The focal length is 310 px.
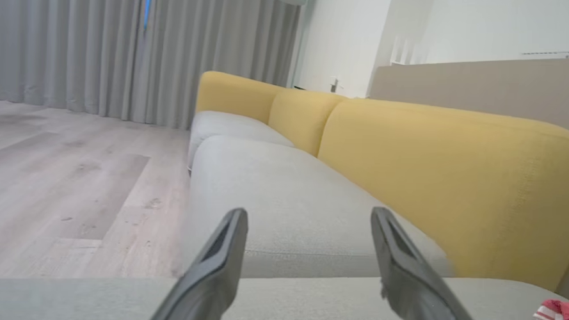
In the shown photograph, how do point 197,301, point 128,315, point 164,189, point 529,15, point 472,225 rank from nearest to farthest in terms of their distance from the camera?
point 197,301 → point 128,315 → point 472,225 → point 529,15 → point 164,189

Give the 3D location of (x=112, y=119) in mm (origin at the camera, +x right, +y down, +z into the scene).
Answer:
(-1660, -386, 3175)

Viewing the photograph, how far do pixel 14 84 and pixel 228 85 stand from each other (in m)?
2.053

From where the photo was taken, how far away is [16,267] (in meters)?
0.843

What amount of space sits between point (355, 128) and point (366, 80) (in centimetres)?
69.1

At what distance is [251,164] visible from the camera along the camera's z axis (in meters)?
0.983

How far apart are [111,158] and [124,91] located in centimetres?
156.5

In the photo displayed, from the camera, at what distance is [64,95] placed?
3.154m

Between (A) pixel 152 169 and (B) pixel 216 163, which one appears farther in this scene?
(A) pixel 152 169

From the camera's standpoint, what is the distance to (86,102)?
10.552 feet

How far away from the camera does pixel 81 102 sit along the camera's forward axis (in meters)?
3.205

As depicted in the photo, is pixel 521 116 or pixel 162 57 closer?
pixel 521 116

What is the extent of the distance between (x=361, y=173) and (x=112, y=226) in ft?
3.111

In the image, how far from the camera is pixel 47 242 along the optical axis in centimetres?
97.9

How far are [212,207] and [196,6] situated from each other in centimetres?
315.5

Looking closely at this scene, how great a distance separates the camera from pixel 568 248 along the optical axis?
0.669 m

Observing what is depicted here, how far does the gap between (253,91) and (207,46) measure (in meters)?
1.049

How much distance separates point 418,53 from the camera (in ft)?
6.117

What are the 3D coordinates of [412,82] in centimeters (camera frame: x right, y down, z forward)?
(61.5, -37.3, 150.7)

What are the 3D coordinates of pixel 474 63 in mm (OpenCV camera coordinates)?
(718, -368, 1169)

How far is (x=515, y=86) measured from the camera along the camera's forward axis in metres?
0.983

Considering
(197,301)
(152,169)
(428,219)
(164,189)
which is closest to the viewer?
(197,301)

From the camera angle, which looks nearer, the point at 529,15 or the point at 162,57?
the point at 529,15
